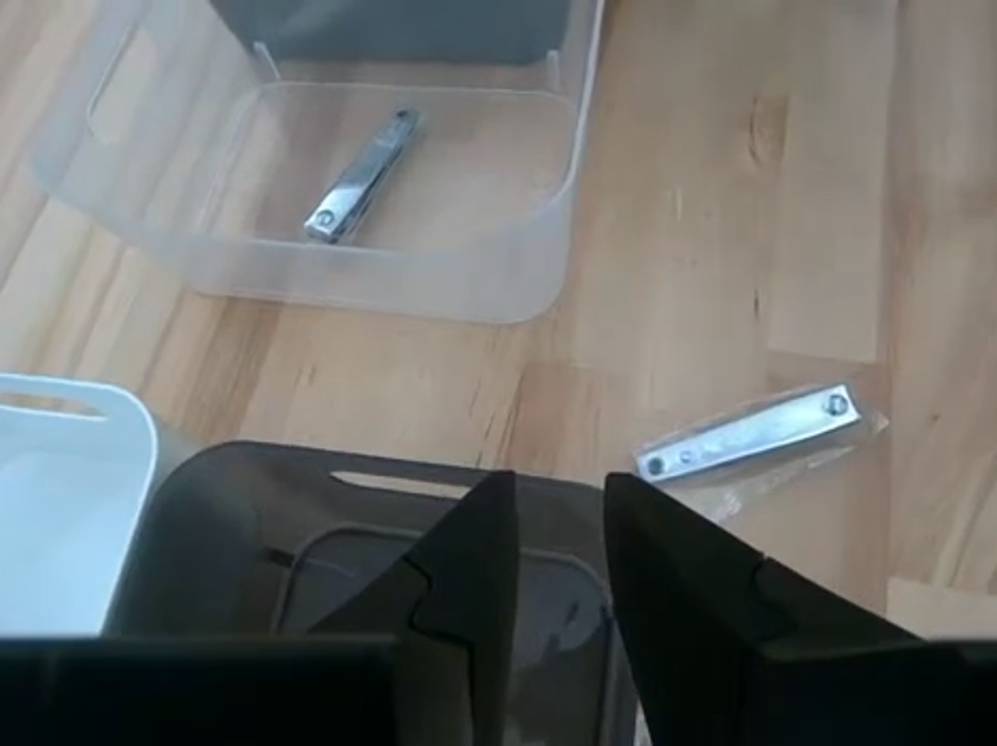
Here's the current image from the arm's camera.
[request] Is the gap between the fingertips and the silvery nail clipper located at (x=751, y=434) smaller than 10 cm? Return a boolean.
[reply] False
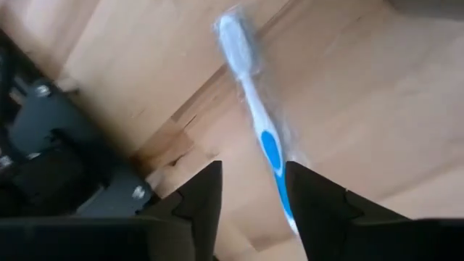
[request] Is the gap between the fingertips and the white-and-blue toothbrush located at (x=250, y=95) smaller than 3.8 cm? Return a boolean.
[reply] False
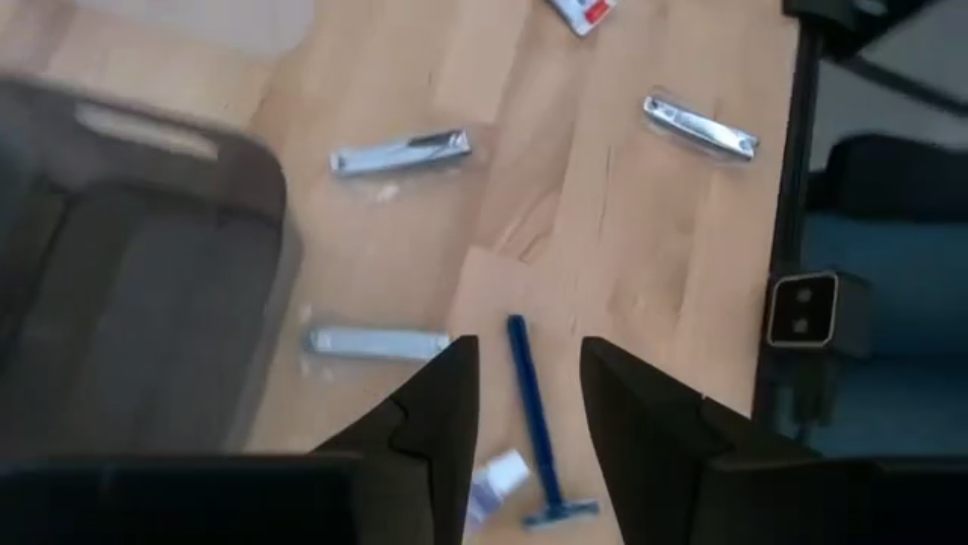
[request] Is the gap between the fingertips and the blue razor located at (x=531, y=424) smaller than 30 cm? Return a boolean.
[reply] True
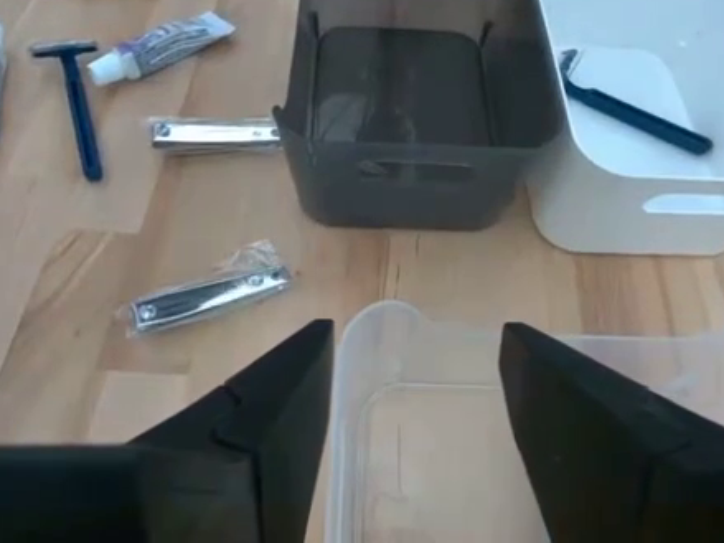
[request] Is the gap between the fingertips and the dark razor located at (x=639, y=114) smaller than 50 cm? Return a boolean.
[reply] True
